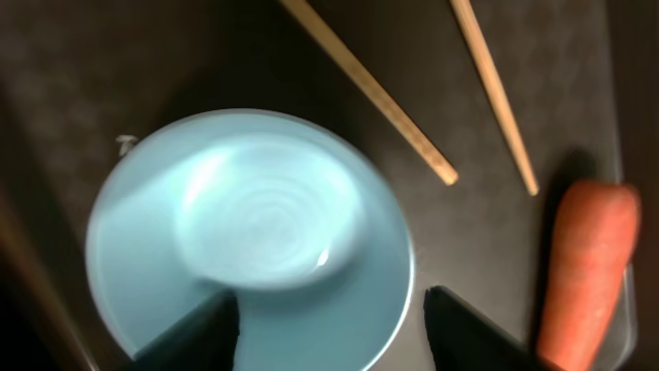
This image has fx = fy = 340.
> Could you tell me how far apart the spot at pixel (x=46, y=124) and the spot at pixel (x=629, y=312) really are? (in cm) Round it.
31
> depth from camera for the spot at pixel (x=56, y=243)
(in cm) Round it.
17
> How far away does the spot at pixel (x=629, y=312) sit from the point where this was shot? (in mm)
181
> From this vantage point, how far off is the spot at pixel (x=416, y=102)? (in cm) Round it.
16
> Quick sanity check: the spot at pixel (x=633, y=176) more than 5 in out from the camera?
Yes
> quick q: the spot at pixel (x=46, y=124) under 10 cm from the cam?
No
